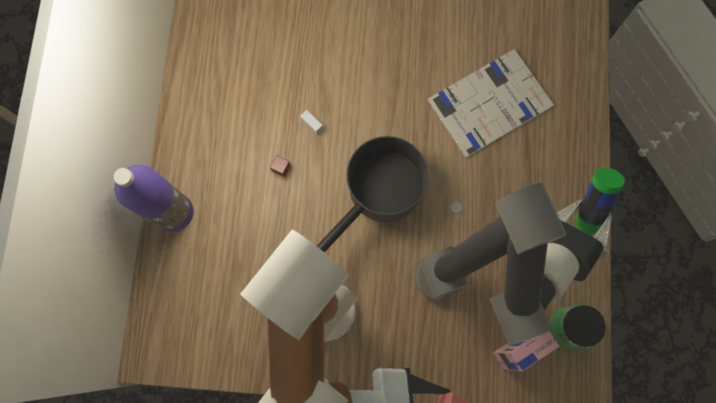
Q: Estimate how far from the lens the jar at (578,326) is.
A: 4.2 ft.
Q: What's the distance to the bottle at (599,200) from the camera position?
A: 3.9 ft.
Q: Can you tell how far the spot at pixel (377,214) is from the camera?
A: 4.5 ft.
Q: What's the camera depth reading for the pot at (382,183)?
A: 4.8 ft.
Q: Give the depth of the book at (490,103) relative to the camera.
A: 4.9 ft.
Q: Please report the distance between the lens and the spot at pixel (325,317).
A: 3.6 ft.
